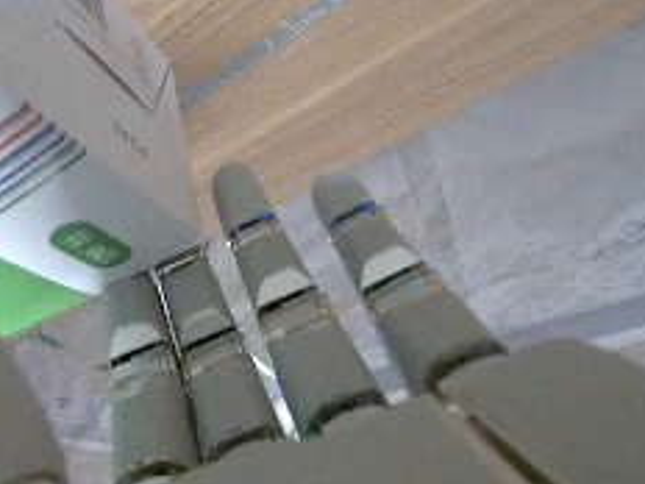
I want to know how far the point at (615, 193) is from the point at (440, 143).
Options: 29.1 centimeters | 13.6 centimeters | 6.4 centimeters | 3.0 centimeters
13.6 centimeters
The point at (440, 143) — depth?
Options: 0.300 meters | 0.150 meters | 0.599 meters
0.599 meters
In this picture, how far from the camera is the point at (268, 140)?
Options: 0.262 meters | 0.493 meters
0.493 meters
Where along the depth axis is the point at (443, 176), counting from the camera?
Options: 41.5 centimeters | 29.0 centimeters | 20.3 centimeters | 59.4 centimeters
59.4 centimeters
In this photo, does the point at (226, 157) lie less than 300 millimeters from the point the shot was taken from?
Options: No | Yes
No
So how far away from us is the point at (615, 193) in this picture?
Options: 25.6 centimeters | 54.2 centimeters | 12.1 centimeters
54.2 centimeters
